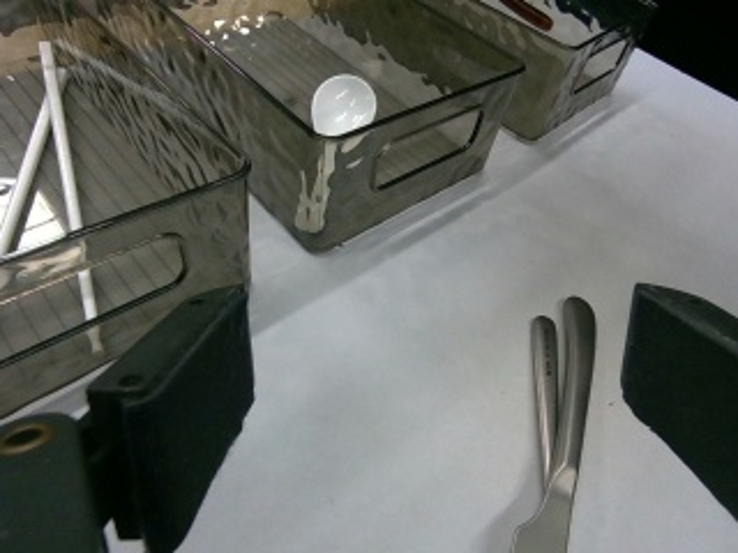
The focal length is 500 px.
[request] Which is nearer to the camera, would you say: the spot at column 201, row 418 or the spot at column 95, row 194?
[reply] The spot at column 201, row 418
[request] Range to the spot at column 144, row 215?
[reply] Approximately 17.7 cm
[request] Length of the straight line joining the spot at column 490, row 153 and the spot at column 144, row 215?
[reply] Approximately 25.8 cm
